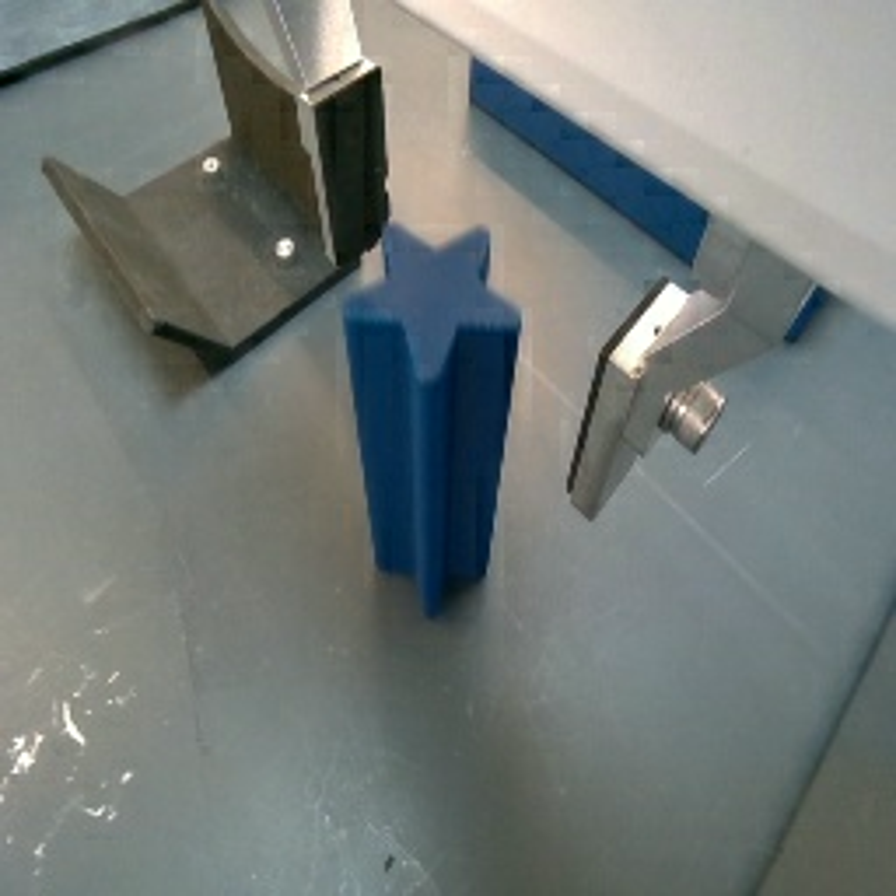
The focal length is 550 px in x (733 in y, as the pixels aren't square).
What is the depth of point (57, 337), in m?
0.263
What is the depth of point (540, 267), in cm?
28.8
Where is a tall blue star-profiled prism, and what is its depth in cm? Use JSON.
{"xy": [432, 348], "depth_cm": 12.6}
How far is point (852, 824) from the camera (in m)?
0.159
